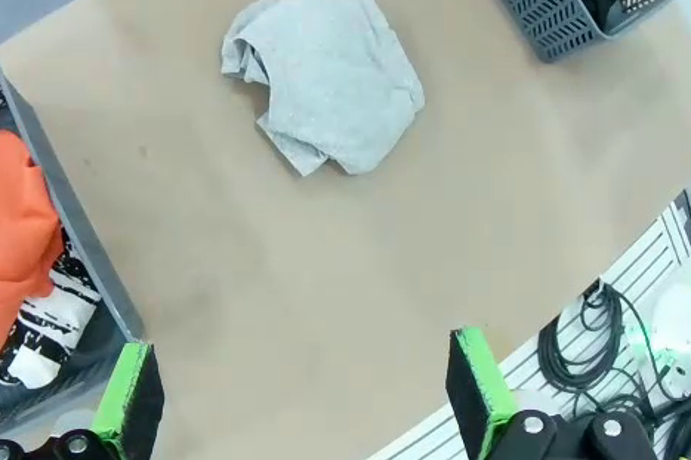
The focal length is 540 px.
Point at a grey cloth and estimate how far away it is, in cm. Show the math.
Pixel: (346, 93)
Endpoints: (257, 123), (392, 32)
Span in pixels = sqrt((392 - 257)**2 + (123 - 32)**2) = 163 px
Physical span ~ 17.2 cm
Depth = focal length * physical span / span in pixels = 540 * 17.2 / 163 = 57.0 cm
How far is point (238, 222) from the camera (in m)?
0.538
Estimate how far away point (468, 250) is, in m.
0.576
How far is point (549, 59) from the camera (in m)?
0.605
